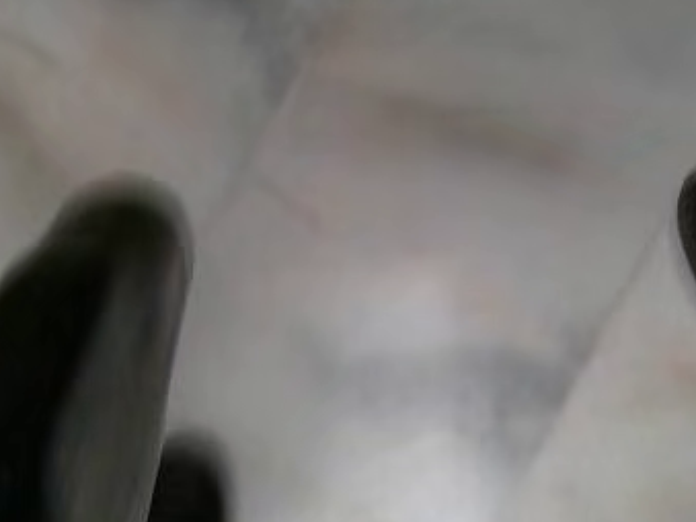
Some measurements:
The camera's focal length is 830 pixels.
Prompt: How far back from the lens is pixel (300, 112)?
Response: 67.5 centimeters

Prompt: What is the depth value of pixel (9, 13)?
Response: 68.2 centimeters

Prompt: How far away from the viewer does pixel (666, 500) sit?
Response: 65.7 centimeters

